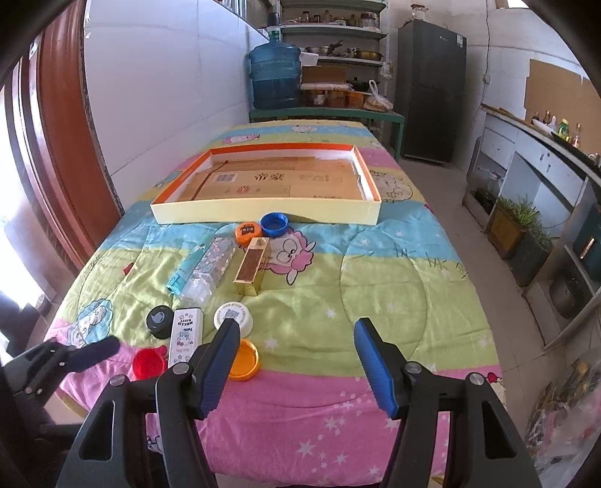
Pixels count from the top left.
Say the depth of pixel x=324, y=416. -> 126 millimeters.
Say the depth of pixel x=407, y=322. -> 173 millimeters.
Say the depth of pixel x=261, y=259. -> 208 millimeters.
